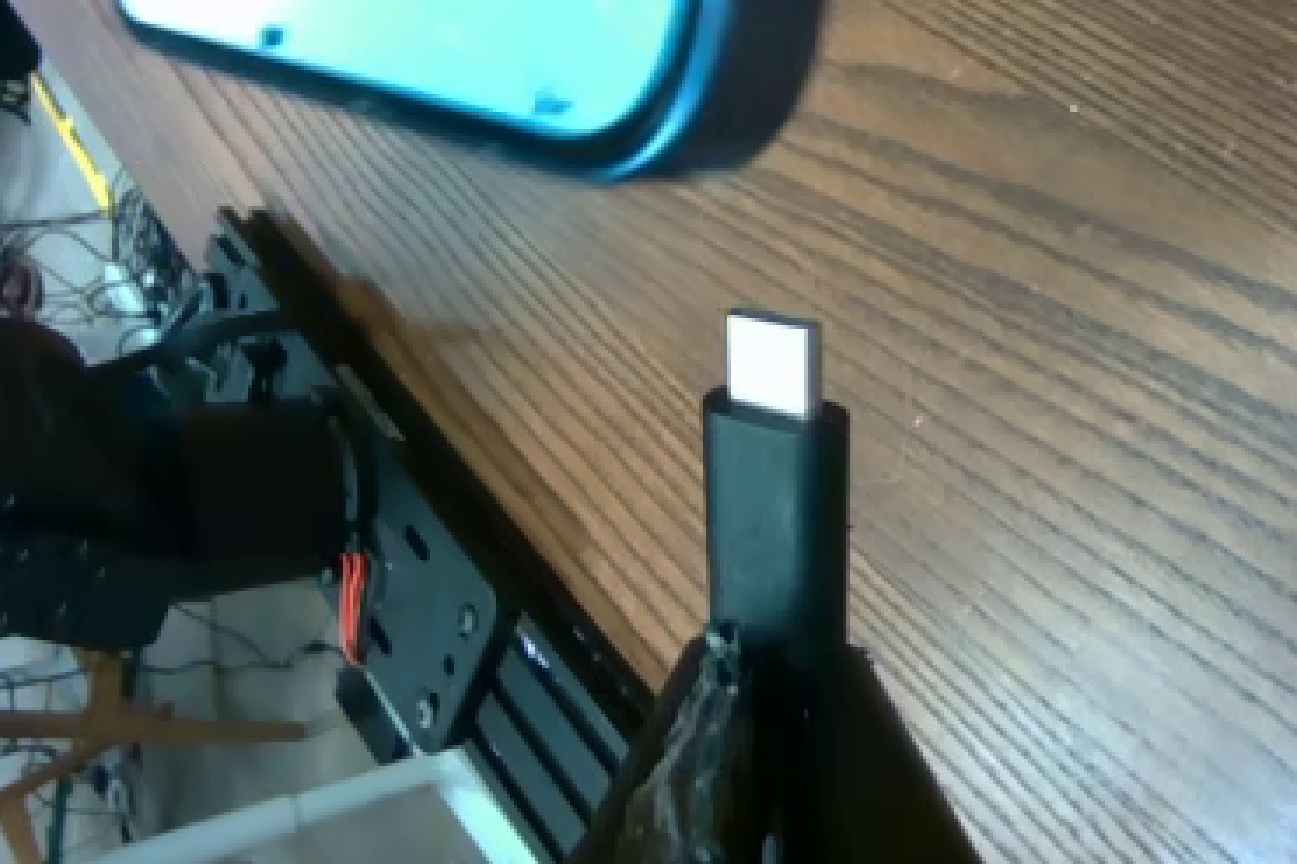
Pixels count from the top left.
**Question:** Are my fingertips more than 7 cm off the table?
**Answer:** yes

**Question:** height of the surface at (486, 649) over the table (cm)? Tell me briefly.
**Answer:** Measured up from the table, the surface at (486, 649) is at 2.6 cm.

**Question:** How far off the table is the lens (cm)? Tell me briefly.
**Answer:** The lens's height over the table is 23.5 cm.

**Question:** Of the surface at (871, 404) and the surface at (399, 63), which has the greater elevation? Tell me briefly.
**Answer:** Of the surface at (871, 404) and the surface at (399, 63), the surface at (399, 63) is higher.

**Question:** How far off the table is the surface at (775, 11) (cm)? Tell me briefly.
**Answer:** Relative to the table, the height of the surface at (775, 11) is 19.8 cm.

